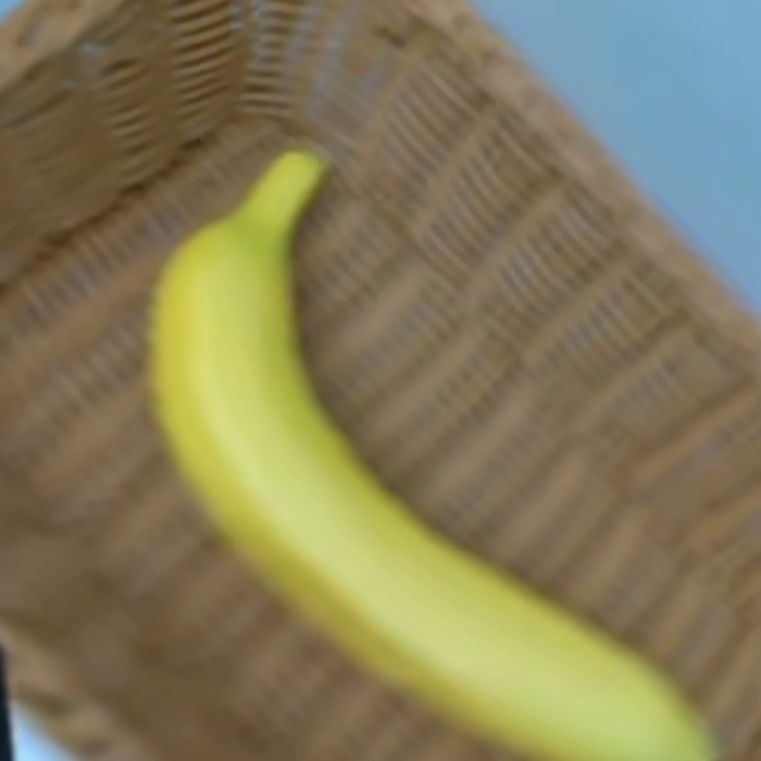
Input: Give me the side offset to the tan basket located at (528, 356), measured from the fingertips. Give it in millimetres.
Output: Right: 39 millimetres
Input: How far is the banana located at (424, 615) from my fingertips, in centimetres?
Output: Around 14.6 centimetres
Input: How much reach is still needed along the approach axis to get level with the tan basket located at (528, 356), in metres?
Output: Around 0.201 metres
